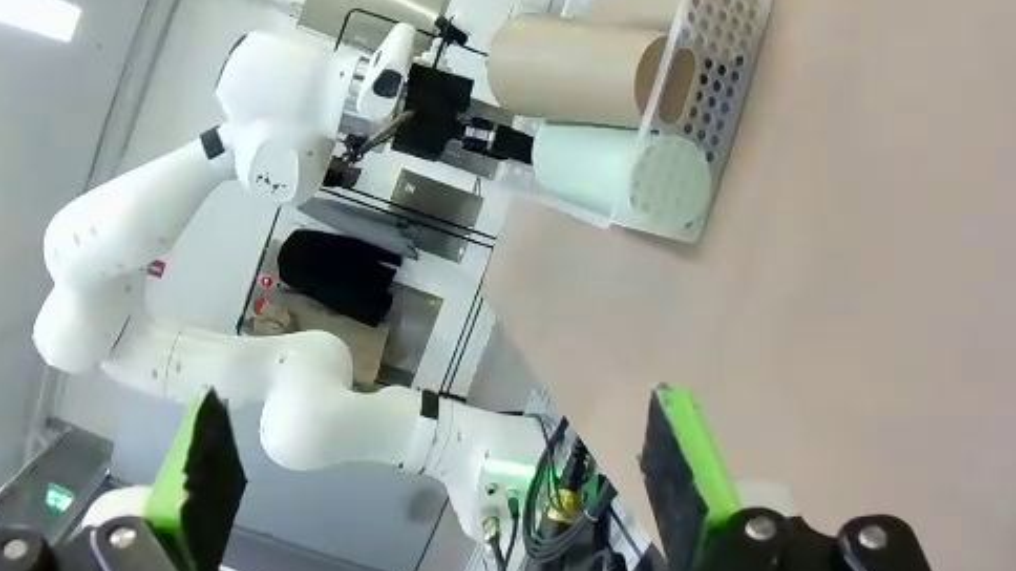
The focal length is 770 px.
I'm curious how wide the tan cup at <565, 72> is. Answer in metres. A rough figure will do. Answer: 0.07 m
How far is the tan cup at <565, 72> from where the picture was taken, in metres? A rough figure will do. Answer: 0.53 m
